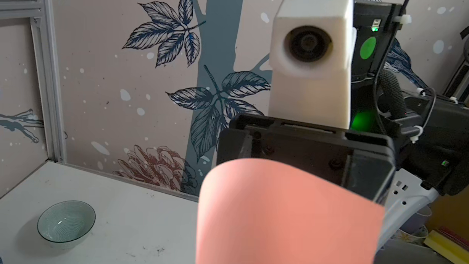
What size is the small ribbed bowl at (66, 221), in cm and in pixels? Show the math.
Physical span ≈ 10.1 cm
Edge pixels: (51, 206), (83, 238)
Span in pixels = sqrt((83 - 51)^2 + (238 - 206)^2) = 45 px
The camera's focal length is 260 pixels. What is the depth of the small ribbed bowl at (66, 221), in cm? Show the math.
Distance = focal length * physical span / span in pixels = 260 * 10.1 / 45 = 58.4 cm
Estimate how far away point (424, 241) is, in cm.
76.6
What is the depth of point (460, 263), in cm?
71.5
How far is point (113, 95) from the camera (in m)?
0.75
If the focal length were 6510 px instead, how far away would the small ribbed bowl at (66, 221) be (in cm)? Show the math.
Distance = focal length * physical span / span in pixels = 6510 * 10.1 / 45 = 1461.1 cm
